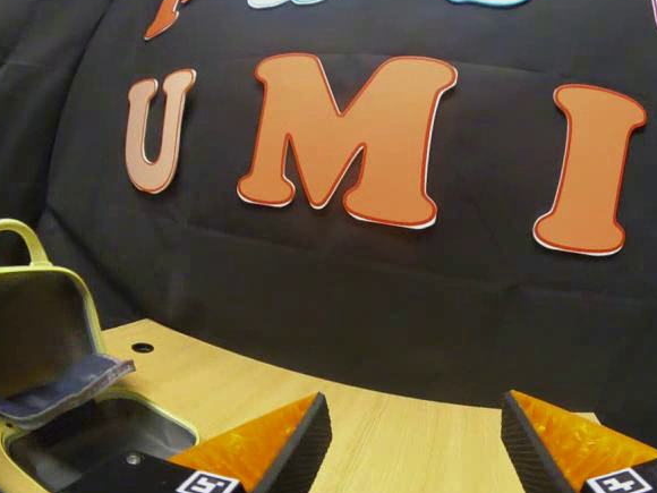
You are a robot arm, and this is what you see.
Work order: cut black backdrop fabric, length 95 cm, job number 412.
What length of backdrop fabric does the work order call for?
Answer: 95 cm
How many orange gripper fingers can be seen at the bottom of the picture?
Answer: Two
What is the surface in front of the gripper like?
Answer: It is a light wooden tabletop with a dark cloth hanging behind it.
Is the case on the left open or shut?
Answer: Open
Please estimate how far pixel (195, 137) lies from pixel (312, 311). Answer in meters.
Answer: 0.492 m
